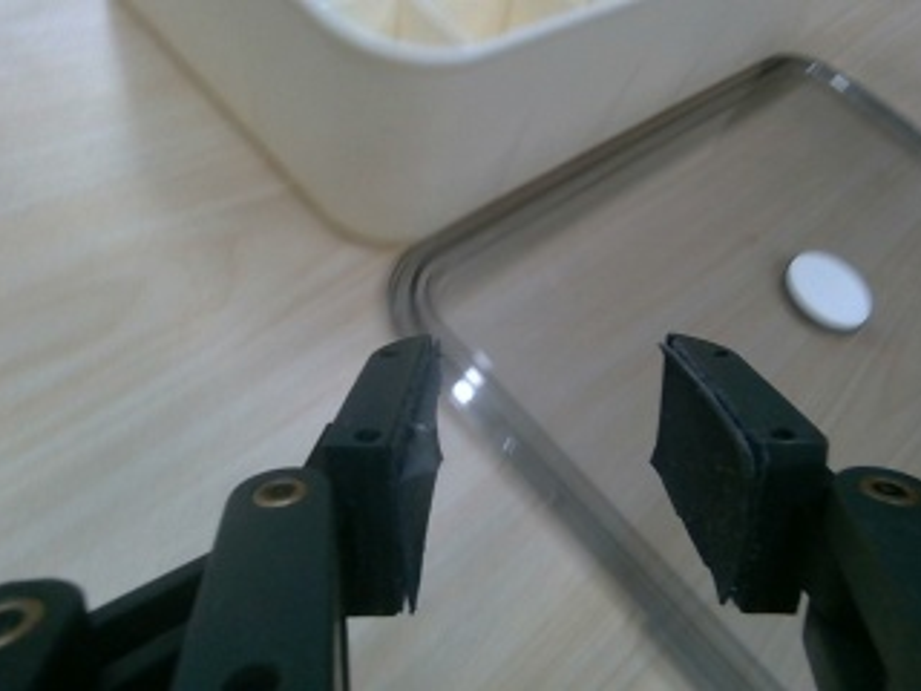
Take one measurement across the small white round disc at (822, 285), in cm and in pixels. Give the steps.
Physical span ≈ 3.5 cm
Edges: (795, 258), (860, 323)
Span in pixels = √((860 − 795)² + (323 − 258)²) = 92 px
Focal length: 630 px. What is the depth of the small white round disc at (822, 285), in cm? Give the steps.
Distance from the camera = focal length × physical span ÷ span in pixels = 630 × 3.5 ÷ 92 = 24.0 cm
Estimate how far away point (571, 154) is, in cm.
24.3
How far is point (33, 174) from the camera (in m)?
0.191
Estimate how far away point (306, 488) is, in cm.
6.9
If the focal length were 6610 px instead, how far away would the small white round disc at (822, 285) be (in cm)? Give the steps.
Distance from the camera = focal length × physical span ÷ span in pixels = 6610 × 3.5 ÷ 92 = 251.5 cm
